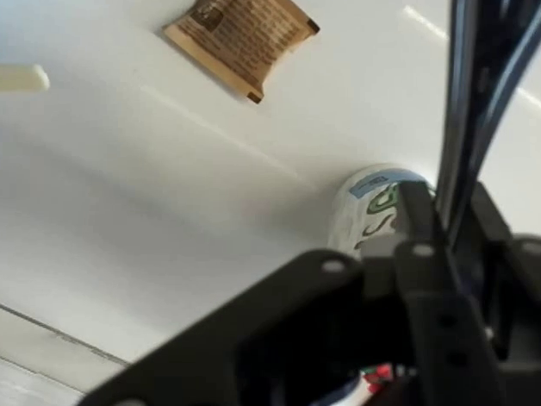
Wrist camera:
The distance of the surface at (125, 168) from the surface at (199, 40) is about 0.08 m.
The surface at (372, 211) sits 0.27 m from the camera.
The surface at (199, 40) lies at roughly 0.29 m from the camera.
Taking depth into account, the surface at (479, 358) and the surface at (47, 9) are 0.27 m apart.
The distance between the lens and the surface at (391, 118) is 0.31 m.
The distance between the lens and the surface at (125, 168) is 0.33 m.
